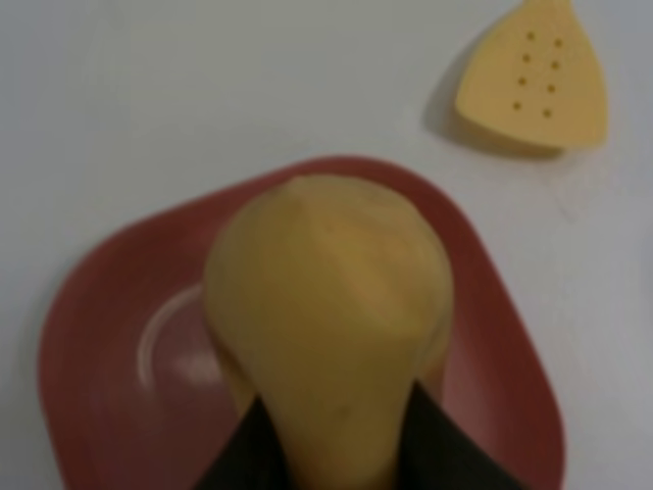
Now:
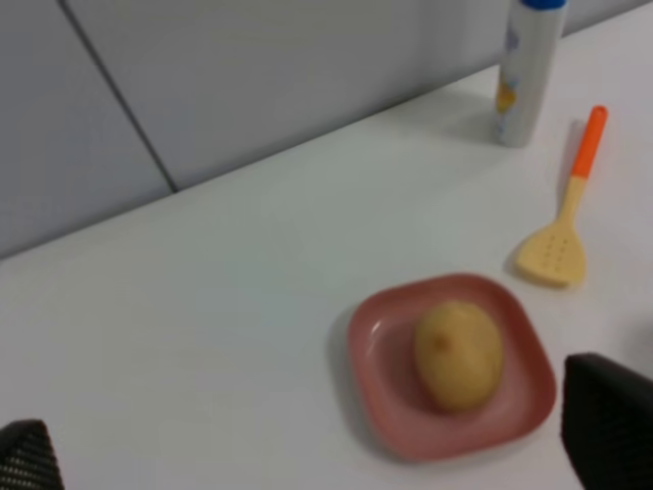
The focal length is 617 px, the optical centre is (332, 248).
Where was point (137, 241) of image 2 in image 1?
out of view
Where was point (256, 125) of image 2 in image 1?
out of view
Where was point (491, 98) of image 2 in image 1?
out of view
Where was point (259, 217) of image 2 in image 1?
out of view
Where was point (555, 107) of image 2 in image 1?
out of view
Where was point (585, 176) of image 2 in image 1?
out of view
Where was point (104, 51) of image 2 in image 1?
out of view
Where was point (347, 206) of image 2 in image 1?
out of view
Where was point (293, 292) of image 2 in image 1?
out of view
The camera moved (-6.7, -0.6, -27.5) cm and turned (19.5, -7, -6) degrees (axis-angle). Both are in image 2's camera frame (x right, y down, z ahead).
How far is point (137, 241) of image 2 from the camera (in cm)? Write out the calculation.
In image 1: out of view, so can't triangulate
Depth ≈ 55.3 cm
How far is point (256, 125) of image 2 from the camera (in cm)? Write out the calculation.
In image 1: out of view, so can't triangulate
Depth ≈ 58.1 cm
